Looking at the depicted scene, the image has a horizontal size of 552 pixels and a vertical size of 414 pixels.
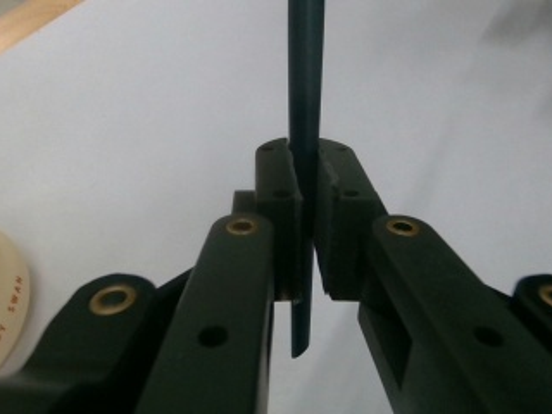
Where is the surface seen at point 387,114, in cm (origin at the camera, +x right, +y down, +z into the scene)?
(7.4, -6.1, 24.7)

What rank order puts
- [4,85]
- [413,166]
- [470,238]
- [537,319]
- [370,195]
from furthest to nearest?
[4,85] → [413,166] → [470,238] → [370,195] → [537,319]

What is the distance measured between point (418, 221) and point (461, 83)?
22.1cm

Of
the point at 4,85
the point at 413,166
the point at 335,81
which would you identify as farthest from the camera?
the point at 4,85

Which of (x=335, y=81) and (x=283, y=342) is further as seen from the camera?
(x=335, y=81)

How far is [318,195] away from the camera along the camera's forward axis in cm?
10.2

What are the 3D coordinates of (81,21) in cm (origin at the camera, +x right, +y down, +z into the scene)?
(-17.4, -16.7, 33.5)

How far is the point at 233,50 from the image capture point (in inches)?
11.64

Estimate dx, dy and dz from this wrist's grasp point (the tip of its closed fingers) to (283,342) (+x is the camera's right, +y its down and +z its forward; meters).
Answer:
(-0.002, 0.068, 0.066)

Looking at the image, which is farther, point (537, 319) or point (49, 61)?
point (49, 61)

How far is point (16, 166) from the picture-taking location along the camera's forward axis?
0.806 feet

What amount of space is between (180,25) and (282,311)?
0.263 metres

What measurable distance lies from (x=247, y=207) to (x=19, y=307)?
0.147m

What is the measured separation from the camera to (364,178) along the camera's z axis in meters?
0.092

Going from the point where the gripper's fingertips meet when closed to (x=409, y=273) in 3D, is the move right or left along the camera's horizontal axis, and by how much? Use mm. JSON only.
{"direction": "right", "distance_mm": 18}

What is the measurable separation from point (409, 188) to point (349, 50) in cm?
13.2

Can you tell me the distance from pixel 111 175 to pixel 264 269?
0.200 metres

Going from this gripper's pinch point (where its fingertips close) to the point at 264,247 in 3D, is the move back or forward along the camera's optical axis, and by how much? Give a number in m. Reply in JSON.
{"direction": "back", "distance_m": 0.035}

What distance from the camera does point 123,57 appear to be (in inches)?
11.87

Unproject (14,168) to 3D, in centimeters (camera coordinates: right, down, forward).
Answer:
(-17.1, -2.5, 24.5)

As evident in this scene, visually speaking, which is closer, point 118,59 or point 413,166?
point 413,166

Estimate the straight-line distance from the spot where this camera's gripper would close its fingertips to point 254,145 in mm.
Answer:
138

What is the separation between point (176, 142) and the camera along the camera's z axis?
24.7cm

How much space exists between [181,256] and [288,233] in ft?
0.424

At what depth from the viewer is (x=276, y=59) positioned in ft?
0.937

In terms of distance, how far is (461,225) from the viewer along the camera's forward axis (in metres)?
0.200

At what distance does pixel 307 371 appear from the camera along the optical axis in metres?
0.167
